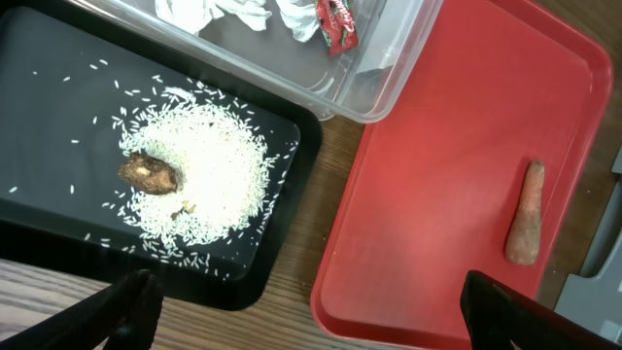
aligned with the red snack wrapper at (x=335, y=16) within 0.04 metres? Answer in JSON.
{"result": false}

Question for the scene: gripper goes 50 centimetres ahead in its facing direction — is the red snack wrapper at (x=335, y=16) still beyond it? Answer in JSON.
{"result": false}

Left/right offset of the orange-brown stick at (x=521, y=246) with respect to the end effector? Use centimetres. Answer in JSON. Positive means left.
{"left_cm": -24.9}

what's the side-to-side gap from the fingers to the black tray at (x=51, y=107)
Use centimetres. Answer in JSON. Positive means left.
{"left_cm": 20.6}

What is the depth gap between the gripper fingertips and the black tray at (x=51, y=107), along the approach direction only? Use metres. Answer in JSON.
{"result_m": 0.175}

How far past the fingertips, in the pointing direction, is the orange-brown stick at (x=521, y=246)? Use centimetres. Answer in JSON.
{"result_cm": 22.6}

